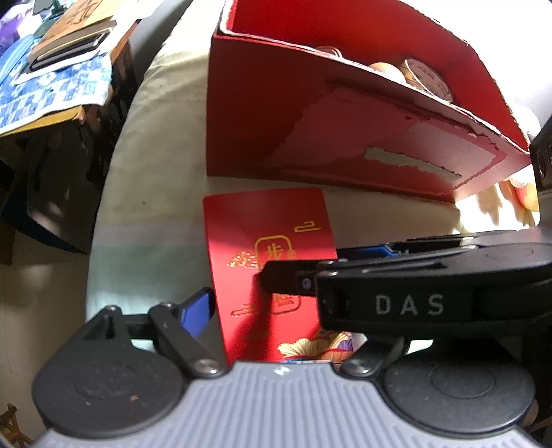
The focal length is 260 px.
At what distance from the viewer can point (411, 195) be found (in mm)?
251

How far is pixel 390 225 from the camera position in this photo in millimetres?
234

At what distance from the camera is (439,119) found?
4.98 inches

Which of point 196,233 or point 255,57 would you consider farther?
point 196,233

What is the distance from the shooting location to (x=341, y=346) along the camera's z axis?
14.1 cm

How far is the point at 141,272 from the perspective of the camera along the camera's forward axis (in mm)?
169

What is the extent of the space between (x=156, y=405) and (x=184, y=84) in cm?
27.1

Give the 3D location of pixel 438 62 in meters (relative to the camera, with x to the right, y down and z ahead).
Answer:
(0.215, -0.234, 0.255)

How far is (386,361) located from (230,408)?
0.148 feet

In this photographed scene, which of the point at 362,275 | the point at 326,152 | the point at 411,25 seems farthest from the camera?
the point at 411,25

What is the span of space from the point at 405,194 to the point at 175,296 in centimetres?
23.6

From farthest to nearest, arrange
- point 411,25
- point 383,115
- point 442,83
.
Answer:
1. point 442,83
2. point 411,25
3. point 383,115

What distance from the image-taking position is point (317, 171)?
0.200 m

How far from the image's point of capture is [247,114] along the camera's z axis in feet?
0.438

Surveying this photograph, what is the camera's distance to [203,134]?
21.1 centimetres

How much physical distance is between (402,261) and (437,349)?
0.104 feet

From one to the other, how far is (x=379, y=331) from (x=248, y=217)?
10.1 cm

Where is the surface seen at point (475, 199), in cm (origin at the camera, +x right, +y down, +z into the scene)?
(27.4, -4.3, 29.4)

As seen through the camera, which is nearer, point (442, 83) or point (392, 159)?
point (392, 159)

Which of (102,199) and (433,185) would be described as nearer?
(102,199)

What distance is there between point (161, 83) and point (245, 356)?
0.868ft

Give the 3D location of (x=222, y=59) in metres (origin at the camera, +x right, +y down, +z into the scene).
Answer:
(-0.028, -0.076, 0.094)

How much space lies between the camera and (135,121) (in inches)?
7.91
